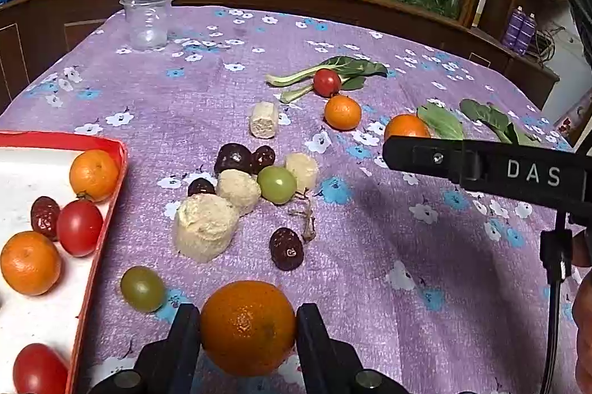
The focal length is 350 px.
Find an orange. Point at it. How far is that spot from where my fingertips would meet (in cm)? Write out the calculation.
Where the fingertips would meet: pixel (246, 314), depth ≈ 13.1 cm
Orange: pixel (246, 318), depth ≈ 10.9 cm
Forward = object depth − fingertip depth = 10.9 − 13.1 = -2.2 cm
Right of the fingertips ≈ 0.0 cm
Down from the fingertips ≈ -0.4 cm
Straight-line distance = √(forward² + right² + down²) = √((-2.2)² + 0.0² + (-0.4)²) = 2.2 cm
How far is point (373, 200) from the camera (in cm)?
25.3
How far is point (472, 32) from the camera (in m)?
1.100
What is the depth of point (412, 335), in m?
0.182
